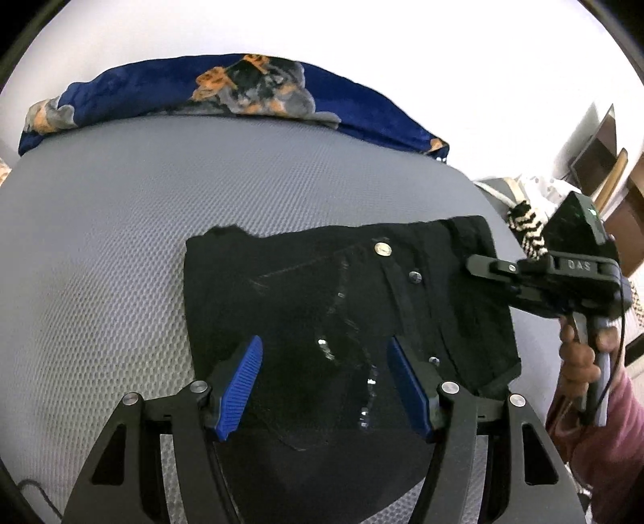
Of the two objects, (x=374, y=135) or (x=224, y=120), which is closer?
(x=224, y=120)

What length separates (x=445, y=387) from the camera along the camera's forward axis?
0.231 feet

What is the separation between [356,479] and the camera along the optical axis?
4.93 inches

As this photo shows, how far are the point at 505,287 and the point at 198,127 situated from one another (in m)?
0.453

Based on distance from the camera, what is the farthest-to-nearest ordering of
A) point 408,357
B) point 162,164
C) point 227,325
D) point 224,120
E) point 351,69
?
point 351,69, point 224,120, point 162,164, point 227,325, point 408,357

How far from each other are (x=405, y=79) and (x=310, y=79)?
0.860ft

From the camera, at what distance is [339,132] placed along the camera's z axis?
45.3 cm

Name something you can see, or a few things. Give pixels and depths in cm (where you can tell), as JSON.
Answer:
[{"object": "blue patterned blanket", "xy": [226, 86], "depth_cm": 31.0}, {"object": "grey mesh mattress", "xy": [121, 225]}]

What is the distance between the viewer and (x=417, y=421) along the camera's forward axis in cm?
6.8

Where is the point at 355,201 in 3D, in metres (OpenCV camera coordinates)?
(0.044, -0.096, 0.321)

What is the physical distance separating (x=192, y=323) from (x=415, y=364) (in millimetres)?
137

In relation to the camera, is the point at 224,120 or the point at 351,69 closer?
the point at 224,120

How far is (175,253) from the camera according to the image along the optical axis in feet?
0.622

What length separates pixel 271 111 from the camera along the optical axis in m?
0.370

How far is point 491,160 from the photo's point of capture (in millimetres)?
719

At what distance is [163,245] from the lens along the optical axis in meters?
0.189

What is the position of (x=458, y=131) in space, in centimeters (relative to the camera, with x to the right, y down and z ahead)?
(42.2, -43.8, 59.5)

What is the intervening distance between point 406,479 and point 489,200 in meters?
0.946
